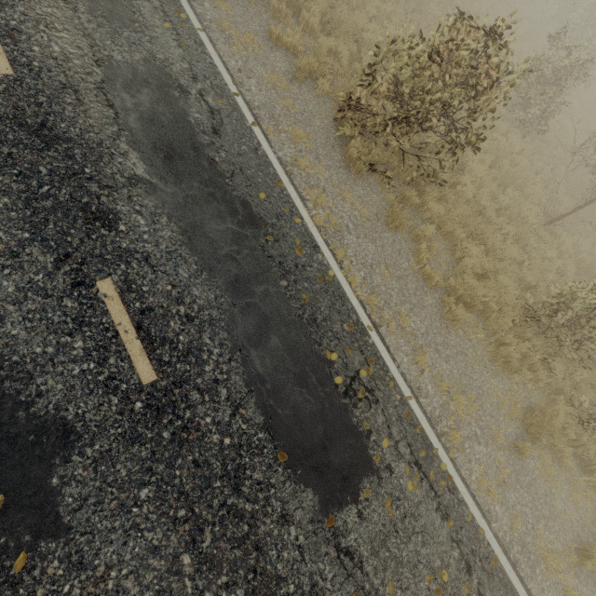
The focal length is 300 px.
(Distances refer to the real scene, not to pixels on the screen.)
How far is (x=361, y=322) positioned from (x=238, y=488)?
10.8 feet

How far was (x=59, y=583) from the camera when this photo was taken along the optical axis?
2.95m

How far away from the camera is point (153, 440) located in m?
3.62

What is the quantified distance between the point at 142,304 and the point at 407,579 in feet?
17.8

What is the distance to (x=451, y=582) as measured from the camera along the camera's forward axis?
4.57 m

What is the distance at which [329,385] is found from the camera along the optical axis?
4.83 meters

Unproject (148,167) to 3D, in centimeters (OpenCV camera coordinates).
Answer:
(-240, -210, 479)

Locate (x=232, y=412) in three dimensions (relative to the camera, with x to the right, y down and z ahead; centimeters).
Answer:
(-90, 156, 408)

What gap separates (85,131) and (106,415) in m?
4.18

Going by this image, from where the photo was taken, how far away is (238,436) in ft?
13.2

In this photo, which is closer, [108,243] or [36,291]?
[36,291]

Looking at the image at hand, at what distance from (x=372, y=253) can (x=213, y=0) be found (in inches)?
279

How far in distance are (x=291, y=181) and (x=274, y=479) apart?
17.3 feet

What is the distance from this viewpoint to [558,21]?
20.1m

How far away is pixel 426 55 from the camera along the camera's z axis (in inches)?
217

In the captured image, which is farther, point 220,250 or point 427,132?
point 427,132

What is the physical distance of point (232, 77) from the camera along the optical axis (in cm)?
642

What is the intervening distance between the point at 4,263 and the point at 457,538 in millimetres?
7677

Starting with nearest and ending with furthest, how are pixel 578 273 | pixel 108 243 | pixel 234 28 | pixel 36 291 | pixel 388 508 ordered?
1. pixel 36 291
2. pixel 108 243
3. pixel 388 508
4. pixel 234 28
5. pixel 578 273

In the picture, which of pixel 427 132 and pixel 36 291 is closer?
pixel 36 291

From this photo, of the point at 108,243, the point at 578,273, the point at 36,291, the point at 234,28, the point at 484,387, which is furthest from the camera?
the point at 578,273

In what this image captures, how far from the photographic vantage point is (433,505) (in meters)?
4.90

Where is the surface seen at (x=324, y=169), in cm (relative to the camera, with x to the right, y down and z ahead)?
(60, -294, 679)
